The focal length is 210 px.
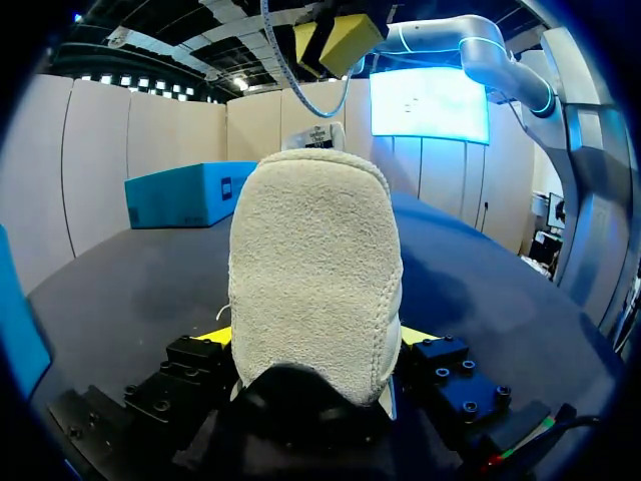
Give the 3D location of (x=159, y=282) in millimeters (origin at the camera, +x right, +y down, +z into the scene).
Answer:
(-200, 46, 209)

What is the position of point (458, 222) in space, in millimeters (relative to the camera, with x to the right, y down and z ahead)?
(380, -61, 485)

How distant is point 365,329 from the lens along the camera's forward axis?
0.071 metres

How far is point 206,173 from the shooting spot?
1.273ft

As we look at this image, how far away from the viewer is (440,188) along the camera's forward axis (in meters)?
1.898

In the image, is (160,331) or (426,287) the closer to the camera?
(160,331)

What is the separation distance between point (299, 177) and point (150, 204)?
1.741ft

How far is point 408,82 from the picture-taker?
128.3 centimetres

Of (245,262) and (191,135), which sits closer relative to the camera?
(245,262)

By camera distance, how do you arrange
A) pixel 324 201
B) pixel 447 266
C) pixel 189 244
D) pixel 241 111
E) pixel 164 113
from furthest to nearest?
pixel 241 111, pixel 164 113, pixel 189 244, pixel 447 266, pixel 324 201

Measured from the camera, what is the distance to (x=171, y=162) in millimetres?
1849

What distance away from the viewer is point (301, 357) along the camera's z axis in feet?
0.227

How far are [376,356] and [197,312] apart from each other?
16.8 cm

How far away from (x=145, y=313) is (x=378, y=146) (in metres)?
2.266

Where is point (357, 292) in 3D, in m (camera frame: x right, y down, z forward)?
(0.014, 0.017, 0.073)

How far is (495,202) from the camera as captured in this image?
5.802 feet

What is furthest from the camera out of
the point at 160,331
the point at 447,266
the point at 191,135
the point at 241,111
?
the point at 241,111

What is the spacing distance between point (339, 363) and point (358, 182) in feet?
0.220

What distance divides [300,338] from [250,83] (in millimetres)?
6159

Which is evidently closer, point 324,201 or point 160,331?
point 324,201

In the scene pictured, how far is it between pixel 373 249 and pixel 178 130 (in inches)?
107.60

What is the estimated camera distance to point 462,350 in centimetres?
7.1

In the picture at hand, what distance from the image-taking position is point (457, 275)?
0.767 ft
